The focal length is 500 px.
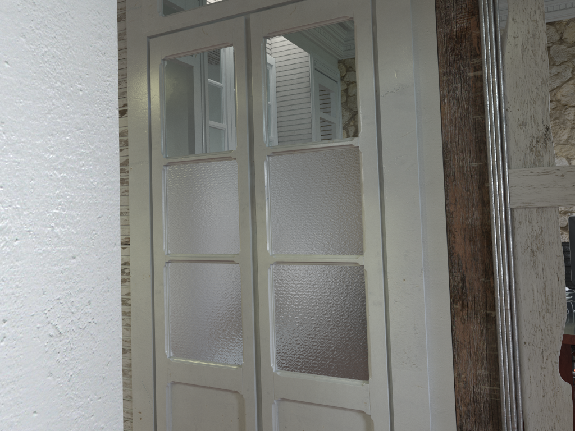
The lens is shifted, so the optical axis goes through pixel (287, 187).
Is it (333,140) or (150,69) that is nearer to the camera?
(333,140)

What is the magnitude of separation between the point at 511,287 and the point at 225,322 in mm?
1063

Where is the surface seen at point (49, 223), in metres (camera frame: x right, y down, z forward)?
(-0.15, 0.02, 0.31)

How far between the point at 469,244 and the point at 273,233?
2.32ft

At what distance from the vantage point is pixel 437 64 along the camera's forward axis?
163 centimetres

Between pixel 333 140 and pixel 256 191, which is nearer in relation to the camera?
pixel 333 140

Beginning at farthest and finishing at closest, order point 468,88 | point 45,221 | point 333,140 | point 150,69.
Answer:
point 150,69 → point 333,140 → point 468,88 → point 45,221

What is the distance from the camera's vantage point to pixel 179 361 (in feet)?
6.75

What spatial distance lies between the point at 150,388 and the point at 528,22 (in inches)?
78.4

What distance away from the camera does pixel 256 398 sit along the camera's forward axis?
6.22 feet

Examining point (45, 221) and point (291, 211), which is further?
point (291, 211)

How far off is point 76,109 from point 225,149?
1669mm

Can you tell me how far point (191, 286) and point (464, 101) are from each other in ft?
4.15

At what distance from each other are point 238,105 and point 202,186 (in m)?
0.37

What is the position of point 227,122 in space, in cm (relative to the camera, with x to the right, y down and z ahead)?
(-24, -26, 200)

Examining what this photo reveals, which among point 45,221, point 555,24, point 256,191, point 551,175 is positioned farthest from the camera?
point 555,24

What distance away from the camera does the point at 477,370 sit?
1545mm

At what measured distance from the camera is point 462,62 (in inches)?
62.8

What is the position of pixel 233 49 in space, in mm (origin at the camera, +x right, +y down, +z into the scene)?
(-218, -558, 2000)

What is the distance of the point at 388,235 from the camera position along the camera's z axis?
5.49 feet

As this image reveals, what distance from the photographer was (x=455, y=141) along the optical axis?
1598 mm

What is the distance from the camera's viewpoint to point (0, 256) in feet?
0.94

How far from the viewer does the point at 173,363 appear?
6.78 ft
